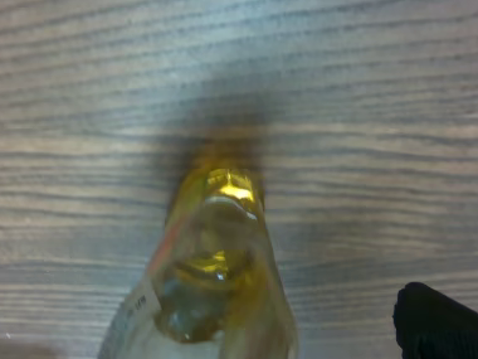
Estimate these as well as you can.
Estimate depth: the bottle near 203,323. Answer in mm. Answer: It's about 82 millimetres away.
